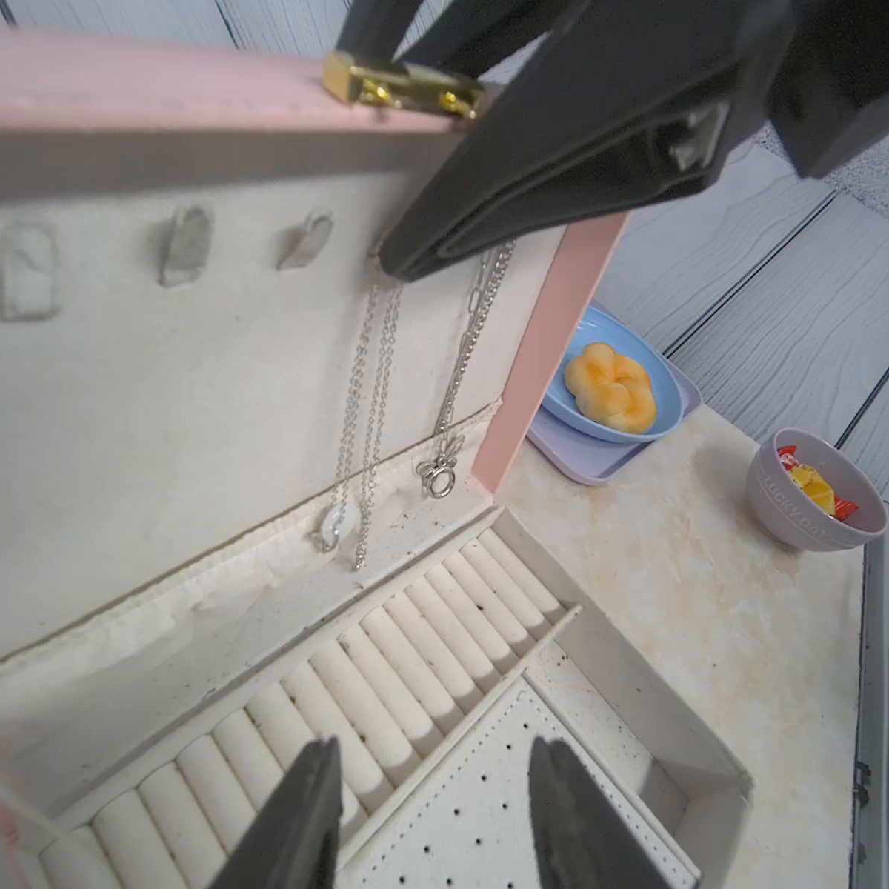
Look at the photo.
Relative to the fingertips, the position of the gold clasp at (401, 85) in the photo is higher.
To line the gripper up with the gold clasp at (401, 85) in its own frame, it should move 4 millimeters left and 108 millimeters up.
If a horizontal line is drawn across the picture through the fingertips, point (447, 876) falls below it.
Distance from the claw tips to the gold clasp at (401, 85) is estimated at 126 millimeters.
